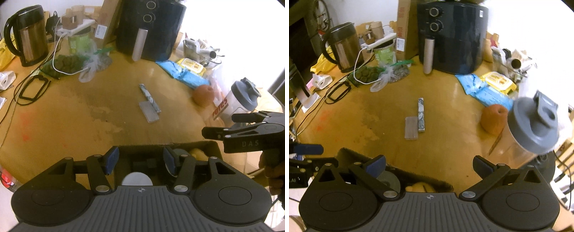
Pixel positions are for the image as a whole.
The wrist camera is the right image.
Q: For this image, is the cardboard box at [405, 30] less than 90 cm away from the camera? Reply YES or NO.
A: YES
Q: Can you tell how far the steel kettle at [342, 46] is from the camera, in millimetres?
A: 471 mm
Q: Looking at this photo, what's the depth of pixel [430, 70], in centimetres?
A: 44 cm
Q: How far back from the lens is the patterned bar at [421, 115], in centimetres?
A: 36 cm
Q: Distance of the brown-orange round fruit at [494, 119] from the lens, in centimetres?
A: 29 cm
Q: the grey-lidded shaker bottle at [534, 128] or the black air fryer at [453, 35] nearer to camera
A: The grey-lidded shaker bottle
